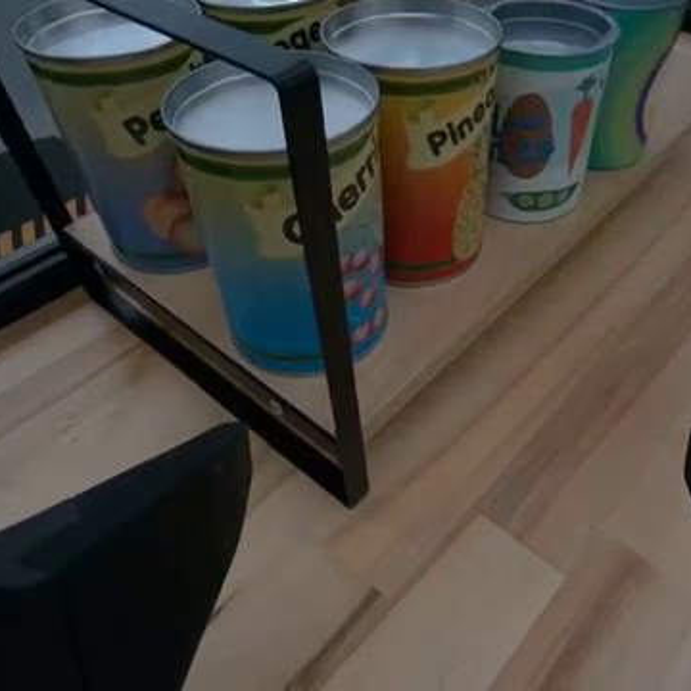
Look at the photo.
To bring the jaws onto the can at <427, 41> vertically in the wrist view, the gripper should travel 3 inches up.
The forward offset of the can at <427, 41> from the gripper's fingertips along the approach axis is 6 inches.
